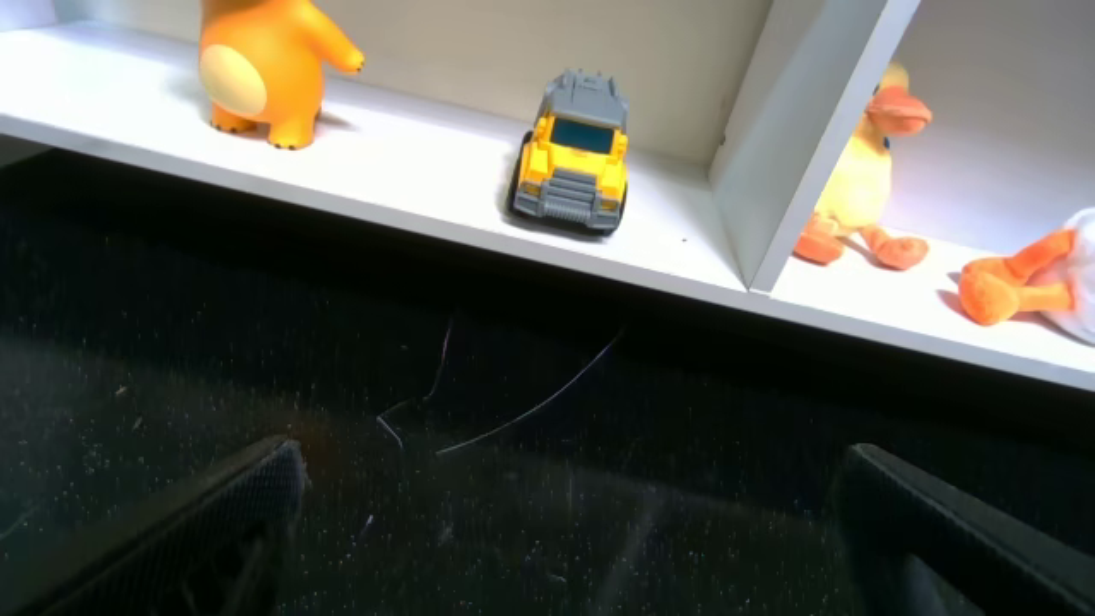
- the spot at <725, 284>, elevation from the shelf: 0 cm
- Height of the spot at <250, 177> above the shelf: 0 cm
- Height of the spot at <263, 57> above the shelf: 5 cm
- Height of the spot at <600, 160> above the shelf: 4 cm
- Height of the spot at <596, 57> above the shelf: 6 cm
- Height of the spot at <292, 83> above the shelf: 4 cm
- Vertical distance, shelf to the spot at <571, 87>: 7 cm
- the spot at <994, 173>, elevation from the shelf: 5 cm
